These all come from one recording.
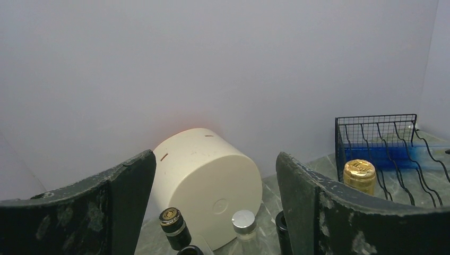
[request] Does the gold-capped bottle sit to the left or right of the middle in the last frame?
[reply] right
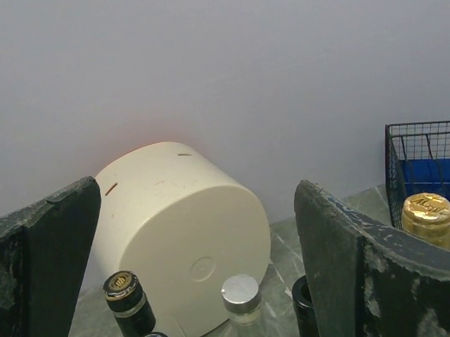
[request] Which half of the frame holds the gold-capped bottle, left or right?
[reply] right
